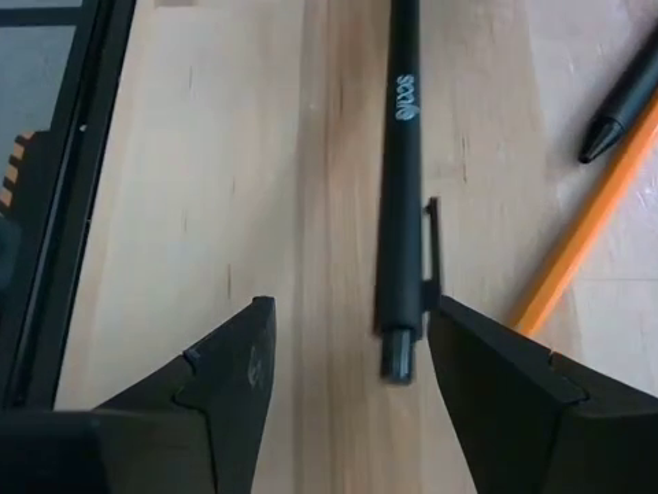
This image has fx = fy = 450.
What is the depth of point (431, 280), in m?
0.12
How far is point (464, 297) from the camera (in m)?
0.12
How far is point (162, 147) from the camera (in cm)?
14.3
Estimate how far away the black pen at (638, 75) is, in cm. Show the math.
Actual size ≈ 1.1 cm
Endpoints: (628, 68), (657, 89)
Size in pixels = sqrt((657 - 628)^2 + (89 - 68)^2) = 36 px
Depth = focal length * actual size / size in pixels = 450 * 1.1 / 36 = 13.8 cm
